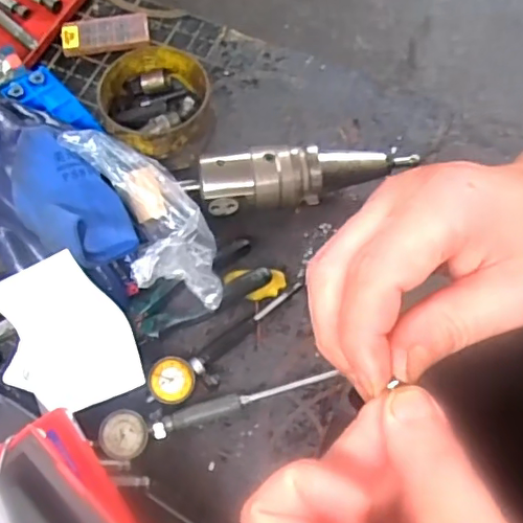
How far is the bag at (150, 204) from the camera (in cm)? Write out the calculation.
Edges: (60, 134), (216, 308)
Physical size ~ 21.5 cm
Apparent size = sqrt((216 - 60)**2 + (308 - 134)**2) = 234 px
Focal length ~ 590 px
Distance from the camera = focal length * physical size / apparent size = 590 * 21.5 / 234 = 54.2 cm
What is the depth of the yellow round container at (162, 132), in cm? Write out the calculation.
Edges: (167, 46), (168, 167)
Physical size ~ 12.5 cm
Apparent size = sqrt((168 - 167)**2 + (167 - 46)**2) = 121 px
Distance from the camera = focal length * physical size / apparent size = 590 * 12.5 / 121 = 61.0 cm
